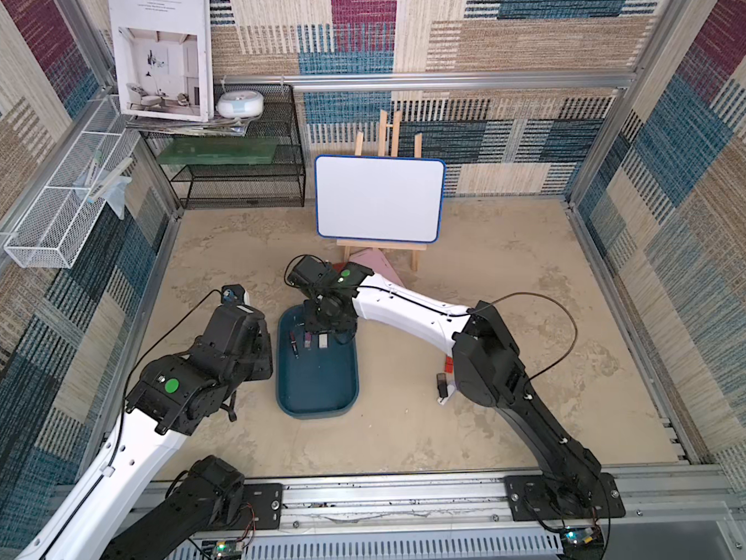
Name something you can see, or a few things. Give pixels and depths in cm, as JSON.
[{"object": "aluminium front rail", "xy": [365, 519], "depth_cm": 73.8}]
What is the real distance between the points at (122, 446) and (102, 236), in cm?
63.5
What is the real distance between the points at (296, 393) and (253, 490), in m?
0.184
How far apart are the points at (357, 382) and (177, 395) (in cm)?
43.7
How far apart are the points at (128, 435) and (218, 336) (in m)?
0.135
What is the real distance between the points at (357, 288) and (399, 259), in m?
0.455
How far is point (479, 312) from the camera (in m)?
0.580
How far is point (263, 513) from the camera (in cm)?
74.0
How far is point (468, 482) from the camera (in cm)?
78.7
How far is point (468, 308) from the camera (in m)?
0.592
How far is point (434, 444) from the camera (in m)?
0.820
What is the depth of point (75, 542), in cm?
39.4
